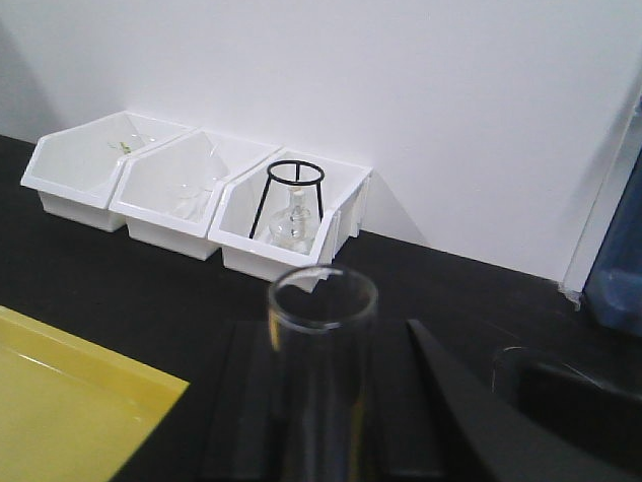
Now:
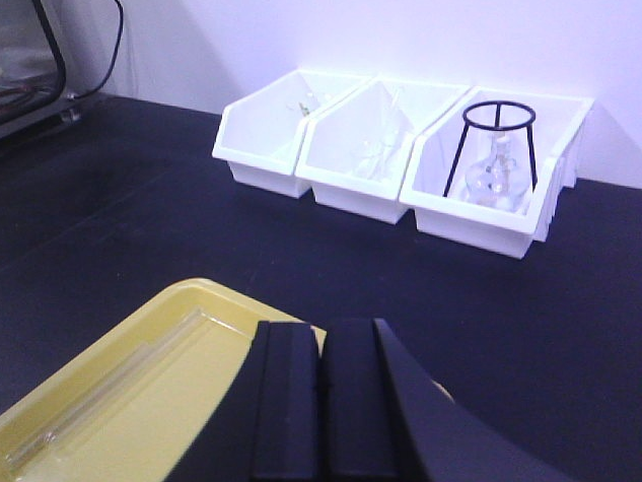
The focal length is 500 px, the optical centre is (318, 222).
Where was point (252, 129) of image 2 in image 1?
[69, 161]
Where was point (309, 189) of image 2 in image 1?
[124, 224]
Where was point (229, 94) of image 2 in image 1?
[52, 126]
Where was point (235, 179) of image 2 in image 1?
[45, 209]
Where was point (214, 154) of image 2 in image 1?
[23, 182]
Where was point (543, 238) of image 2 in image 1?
[325, 277]
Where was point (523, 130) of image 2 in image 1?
[314, 186]
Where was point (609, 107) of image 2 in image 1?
[382, 175]
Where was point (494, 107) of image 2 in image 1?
[294, 165]
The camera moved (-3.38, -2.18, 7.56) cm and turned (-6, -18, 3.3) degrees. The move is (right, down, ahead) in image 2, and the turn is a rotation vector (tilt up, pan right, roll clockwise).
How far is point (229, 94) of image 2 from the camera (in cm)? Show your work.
In image 1: (52, 126)
Lens distortion: small
Corrected for the turn = (52, 126) rotated by (6, 18, -3.3) degrees = (220, 94)
Disparity in x = 220 - 229 = -9 px, too small to triangulate
Depth ≈ 103.7 cm
